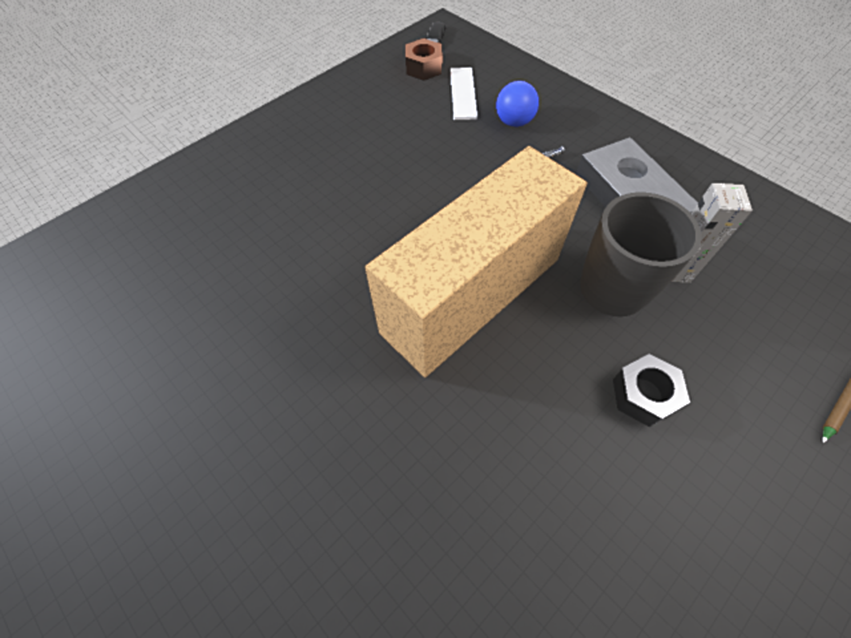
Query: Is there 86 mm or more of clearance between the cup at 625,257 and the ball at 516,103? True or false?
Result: True.
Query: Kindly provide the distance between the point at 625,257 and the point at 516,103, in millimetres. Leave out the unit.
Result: 216
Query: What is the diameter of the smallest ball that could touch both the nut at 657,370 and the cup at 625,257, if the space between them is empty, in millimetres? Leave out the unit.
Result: 38
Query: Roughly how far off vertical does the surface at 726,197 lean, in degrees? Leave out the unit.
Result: 90
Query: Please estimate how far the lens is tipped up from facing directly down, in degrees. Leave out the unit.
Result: 30
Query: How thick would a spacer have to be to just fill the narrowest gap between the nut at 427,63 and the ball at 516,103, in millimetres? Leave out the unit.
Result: 88
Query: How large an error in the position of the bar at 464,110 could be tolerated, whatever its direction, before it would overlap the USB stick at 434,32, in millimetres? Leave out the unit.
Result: 40
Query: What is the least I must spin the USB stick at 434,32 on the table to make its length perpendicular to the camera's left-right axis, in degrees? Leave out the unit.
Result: 15
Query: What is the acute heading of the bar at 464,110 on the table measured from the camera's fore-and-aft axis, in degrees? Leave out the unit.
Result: 0
